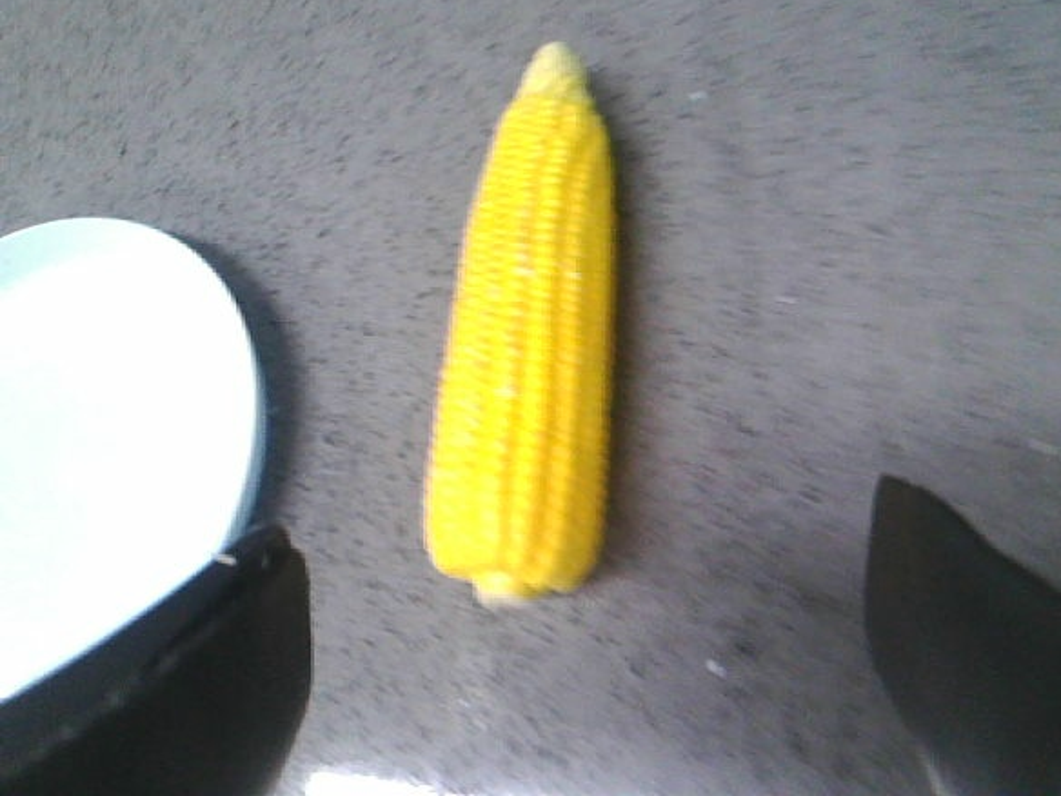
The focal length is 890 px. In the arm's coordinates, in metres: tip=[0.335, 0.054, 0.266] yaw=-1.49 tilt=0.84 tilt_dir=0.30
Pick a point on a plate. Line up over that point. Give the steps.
Plate: pixel (131, 388)
Spot straight below the gripper: (732, 683)
Gap right in the image ~ -0.208 m
Gap up in the image ~ 0.108 m
Image right, in the arm's axes = (cos(yaw), sin(yaw)) = (cos(-1.49), sin(-1.49)) = (0.081, -0.997)
Image up, in the arm's axes = (-sin(yaw), cos(yaw)) = (0.997, 0.081)
Move = gap right * image right + gap up * image up = -0.208 * (0.081, -0.997) + 0.108 * (0.997, 0.081) = (0.091, 0.216) m
Target = tip + move = (0.335, 0.054) + (0.091, 0.216) = (0.426, 0.270) m
Distance to move = sqrt(0.091**2 + 0.216**2) = 0.234 m
Lined up before moving (within 0.02 m)? 0.234 >= 0.02, so no
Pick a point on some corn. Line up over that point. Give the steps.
Corn: pixel (515, 497)
Spot straight below the gripper: (732, 683)
Gap right in the image ~ -0.047 m
Gap up in the image ~ 0.043 m
Image right, in the arm's axes = (cos(yaw), sin(yaw)) = (cos(-1.49), sin(-1.49)) = (0.081, -0.997)
Image up, in the arm's axes = (-sin(yaw), cos(yaw)) = (0.997, 0.081)
Move = gap right * image right + gap up * image up = -0.047 * (0.081, -0.997) + 0.043 * (0.997, 0.081) = (0.039, 0.050) m
Target = tip + move = (0.335, 0.054) + (0.039, 0.050) = (0.374, 0.104) m
Distance to move = sqrt(0.039**2 + 0.050**2) = 0.063 m
Lined up before moving (within 0.02 m)? 0.063 >= 0.02, so no
